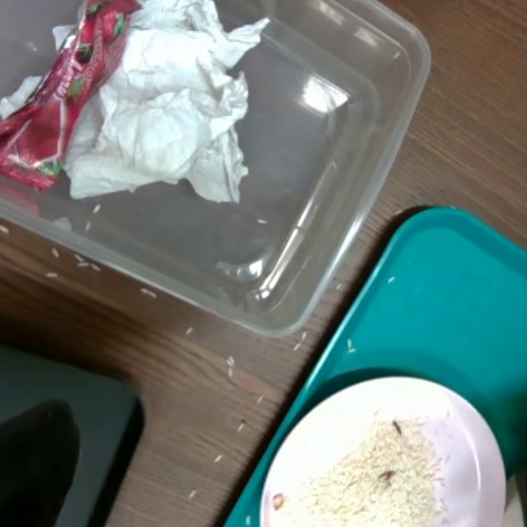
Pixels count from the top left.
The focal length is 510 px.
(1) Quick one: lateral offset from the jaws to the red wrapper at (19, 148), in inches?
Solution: left: 6.9
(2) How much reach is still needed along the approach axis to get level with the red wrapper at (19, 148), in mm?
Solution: 217
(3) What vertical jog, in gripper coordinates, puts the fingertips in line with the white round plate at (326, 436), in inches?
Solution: down: 8.3
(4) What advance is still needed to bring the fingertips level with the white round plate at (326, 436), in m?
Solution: 0.198
